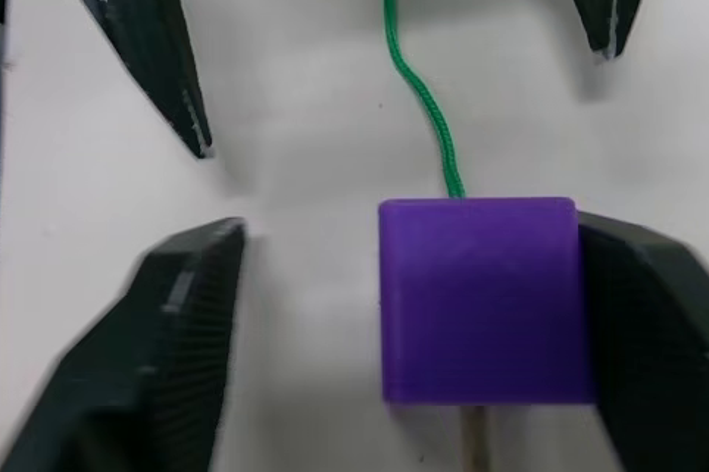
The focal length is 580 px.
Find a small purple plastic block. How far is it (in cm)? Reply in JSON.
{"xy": [481, 274], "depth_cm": 8.3}
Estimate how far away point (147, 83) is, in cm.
9.2
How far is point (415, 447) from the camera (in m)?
0.095
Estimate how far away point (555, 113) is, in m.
0.113
